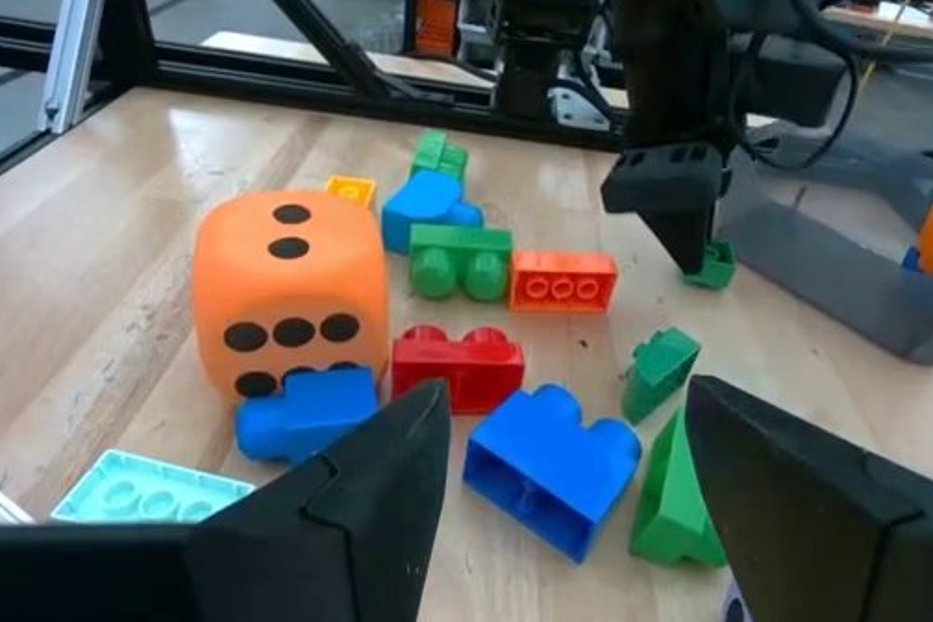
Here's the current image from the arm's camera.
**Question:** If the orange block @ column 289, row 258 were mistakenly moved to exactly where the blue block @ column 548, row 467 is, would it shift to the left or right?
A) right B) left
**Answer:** A) right

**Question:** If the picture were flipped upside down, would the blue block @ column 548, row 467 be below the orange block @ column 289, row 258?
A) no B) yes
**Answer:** A) no

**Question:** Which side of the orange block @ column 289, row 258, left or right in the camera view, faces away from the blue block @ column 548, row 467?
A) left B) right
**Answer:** A) left

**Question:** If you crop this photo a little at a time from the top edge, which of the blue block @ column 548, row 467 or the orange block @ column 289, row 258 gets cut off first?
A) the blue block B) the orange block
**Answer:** B) the orange block

